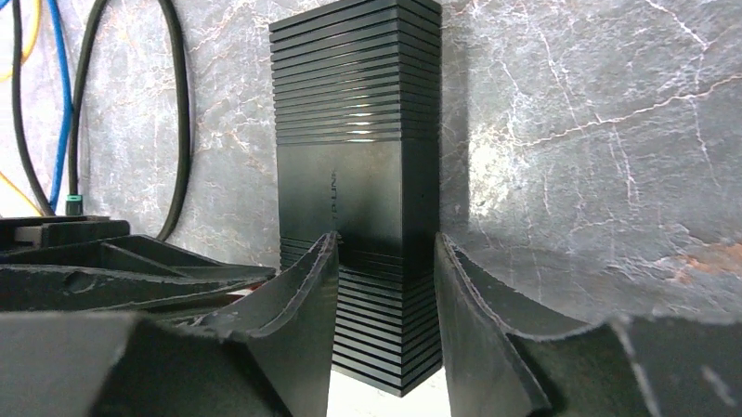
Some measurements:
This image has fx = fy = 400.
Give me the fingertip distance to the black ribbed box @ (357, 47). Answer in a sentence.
From the end effector fingertips to the black ribbed box it is 7.0 centimeters.
